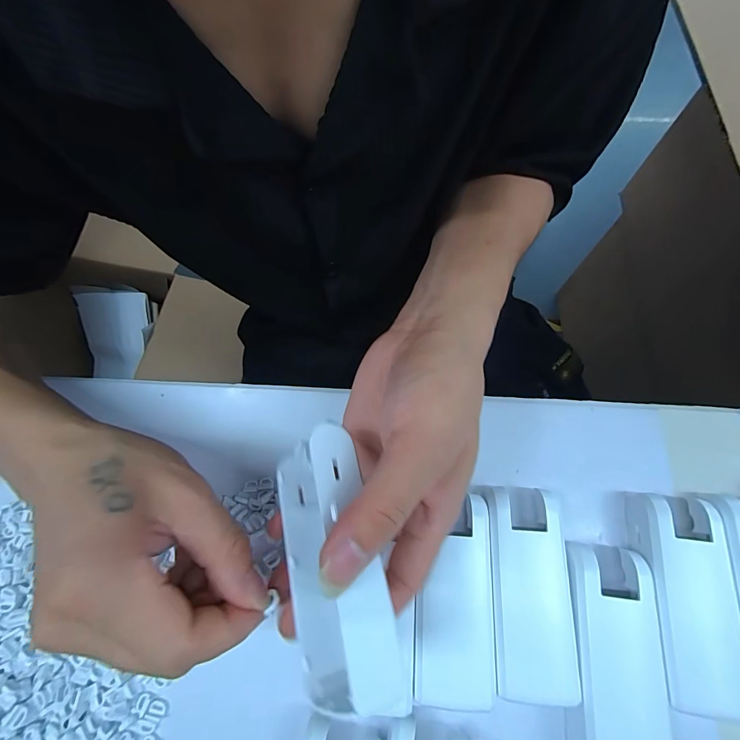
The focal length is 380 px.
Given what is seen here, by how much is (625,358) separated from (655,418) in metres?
0.544

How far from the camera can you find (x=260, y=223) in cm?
26.4

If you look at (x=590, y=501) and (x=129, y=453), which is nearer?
(x=129, y=453)

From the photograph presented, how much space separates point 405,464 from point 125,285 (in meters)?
0.910

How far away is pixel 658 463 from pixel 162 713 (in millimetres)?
346

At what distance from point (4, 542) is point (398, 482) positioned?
271mm

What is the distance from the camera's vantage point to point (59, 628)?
0.454 ft

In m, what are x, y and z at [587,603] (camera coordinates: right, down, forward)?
(0.121, 0.130, 0.213)

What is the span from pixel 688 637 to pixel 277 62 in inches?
15.25

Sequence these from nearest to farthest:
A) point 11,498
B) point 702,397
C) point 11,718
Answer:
point 11,718 → point 11,498 → point 702,397

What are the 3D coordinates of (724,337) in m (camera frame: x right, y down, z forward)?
(0.484, -0.044, 0.521)

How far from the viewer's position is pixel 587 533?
24.4 cm

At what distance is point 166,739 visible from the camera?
21.8cm

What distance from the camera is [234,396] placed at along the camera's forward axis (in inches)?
11.29

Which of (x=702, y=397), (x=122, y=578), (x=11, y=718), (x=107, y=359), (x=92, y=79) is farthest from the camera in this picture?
(x=107, y=359)

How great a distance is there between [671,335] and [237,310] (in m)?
0.751

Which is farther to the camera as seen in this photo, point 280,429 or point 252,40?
point 280,429

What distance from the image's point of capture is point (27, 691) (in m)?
0.218

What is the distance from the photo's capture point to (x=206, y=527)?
0.170 metres

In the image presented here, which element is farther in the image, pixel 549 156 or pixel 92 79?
pixel 549 156

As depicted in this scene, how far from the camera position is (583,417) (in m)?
0.269

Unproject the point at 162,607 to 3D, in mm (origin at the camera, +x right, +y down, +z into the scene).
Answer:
(-78, 90, 144)

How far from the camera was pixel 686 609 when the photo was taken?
0.747 ft
